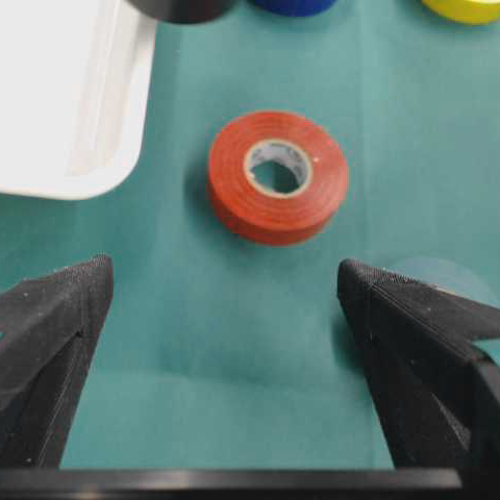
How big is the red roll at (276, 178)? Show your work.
Real size ≈ 7.2 cm
Endpoints: (208, 178), (347, 178)
Size in pixels = 347 - 208 = 139 px
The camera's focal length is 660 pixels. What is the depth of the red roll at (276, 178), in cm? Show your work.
Distance = focal length · real size / size in pixels = 660 · 7.2 / 139 = 34.2 cm
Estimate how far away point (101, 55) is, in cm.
38.0
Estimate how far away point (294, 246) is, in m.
0.341
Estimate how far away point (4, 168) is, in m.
0.339
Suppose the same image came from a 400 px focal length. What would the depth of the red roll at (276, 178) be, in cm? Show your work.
Distance = focal length · real size / size in pixels = 400 · 7.2 / 139 = 20.7 cm
